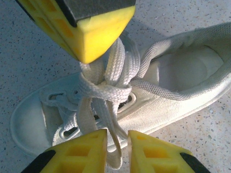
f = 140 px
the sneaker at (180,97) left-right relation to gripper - Right.
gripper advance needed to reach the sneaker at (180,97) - 1.7 centimeters.
